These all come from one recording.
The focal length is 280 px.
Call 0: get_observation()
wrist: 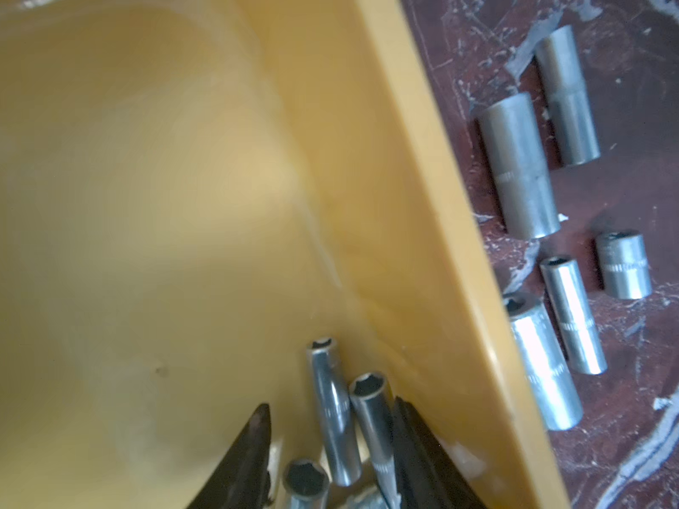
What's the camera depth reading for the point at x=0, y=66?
Roughly 0.081m.
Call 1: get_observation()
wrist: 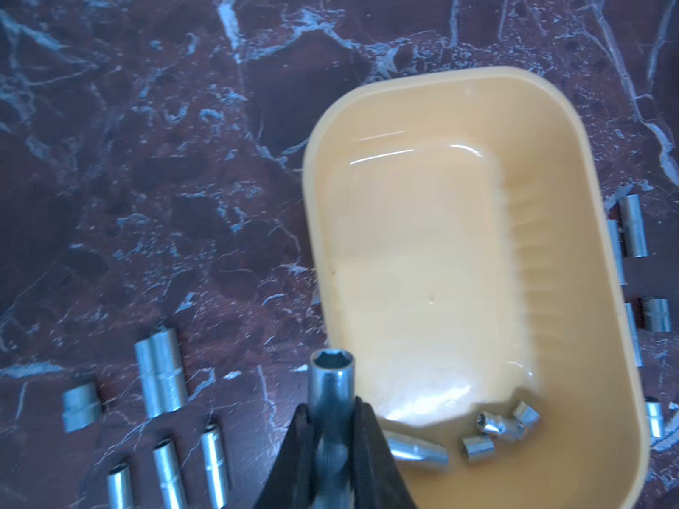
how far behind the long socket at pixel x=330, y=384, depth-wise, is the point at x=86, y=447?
Approximately 0.105m.
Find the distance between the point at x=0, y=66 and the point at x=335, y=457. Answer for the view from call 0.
My estimate is 0.152m.
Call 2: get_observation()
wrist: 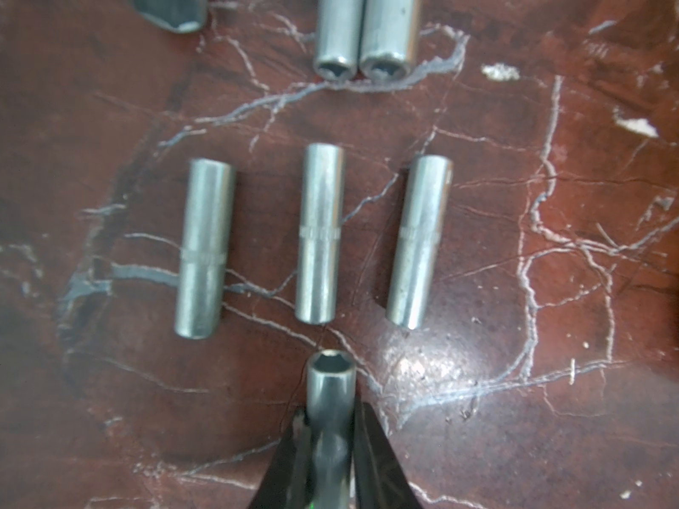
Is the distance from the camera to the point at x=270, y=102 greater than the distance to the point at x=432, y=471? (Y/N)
N
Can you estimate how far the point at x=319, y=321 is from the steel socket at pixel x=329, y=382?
The distance is about 0.017m.
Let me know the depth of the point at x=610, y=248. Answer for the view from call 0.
Roughly 0.120m.
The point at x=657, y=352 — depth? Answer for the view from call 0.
About 0.139m.
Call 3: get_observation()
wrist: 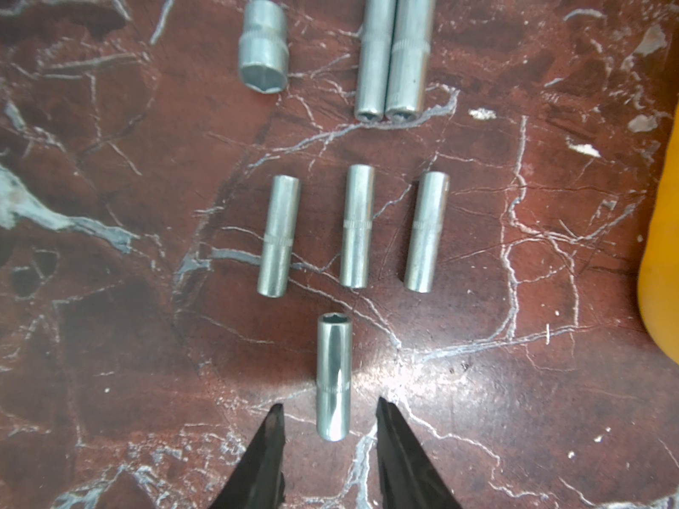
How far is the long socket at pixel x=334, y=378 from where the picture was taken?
0.117m, roughly.
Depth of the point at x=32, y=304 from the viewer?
It's roughly 0.118m from the lens.
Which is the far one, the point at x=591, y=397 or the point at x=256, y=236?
The farther one is the point at x=591, y=397.
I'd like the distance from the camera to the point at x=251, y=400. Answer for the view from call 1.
The depth is 0.200m.
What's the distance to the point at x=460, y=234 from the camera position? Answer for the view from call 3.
It's roughly 0.129m from the lens.
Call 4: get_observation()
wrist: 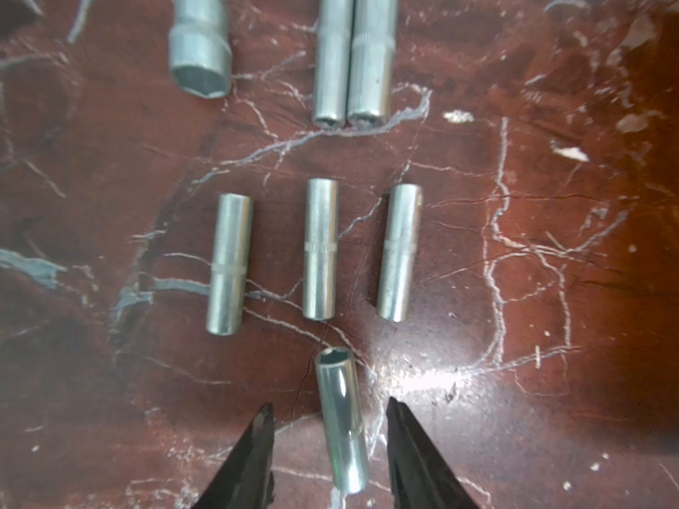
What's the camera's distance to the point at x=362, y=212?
Around 0.110m.
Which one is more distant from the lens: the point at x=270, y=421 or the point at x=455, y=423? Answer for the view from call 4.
My answer is the point at x=455, y=423.
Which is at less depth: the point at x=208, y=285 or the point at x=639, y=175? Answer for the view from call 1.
That's the point at x=208, y=285.
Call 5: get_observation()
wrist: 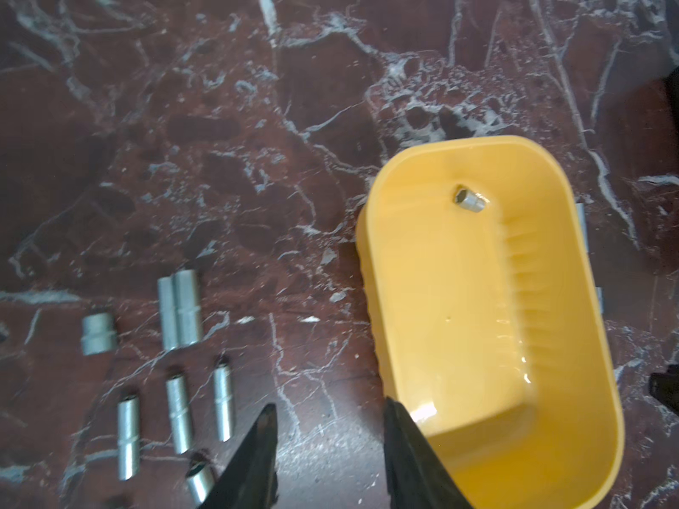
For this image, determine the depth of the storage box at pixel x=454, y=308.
Depth: 0.253m.
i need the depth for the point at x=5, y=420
Around 0.175m.
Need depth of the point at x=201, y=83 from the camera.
That's 0.223m.
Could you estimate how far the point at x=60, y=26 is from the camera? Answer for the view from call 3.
Looks like 0.108m.
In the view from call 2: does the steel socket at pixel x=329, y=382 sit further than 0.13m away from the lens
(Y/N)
N
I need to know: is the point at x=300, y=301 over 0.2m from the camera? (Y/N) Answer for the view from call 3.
N
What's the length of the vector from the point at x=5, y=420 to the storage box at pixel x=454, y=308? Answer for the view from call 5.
It's about 0.327m.
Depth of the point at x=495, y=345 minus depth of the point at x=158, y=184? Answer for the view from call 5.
Something like 0.050m.
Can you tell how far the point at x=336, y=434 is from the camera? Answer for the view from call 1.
Depth: 0.082m.
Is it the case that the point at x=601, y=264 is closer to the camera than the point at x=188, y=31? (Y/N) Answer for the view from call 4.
N
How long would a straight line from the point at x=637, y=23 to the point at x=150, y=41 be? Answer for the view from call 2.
approx 0.142m
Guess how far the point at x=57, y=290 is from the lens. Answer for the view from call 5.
It's about 0.188m away.
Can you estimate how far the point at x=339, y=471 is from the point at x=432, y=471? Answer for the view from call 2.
Straight line: 0.043m.
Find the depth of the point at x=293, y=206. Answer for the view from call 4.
Its depth is about 0.106m.
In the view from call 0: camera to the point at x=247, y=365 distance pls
It's about 0.100m away.
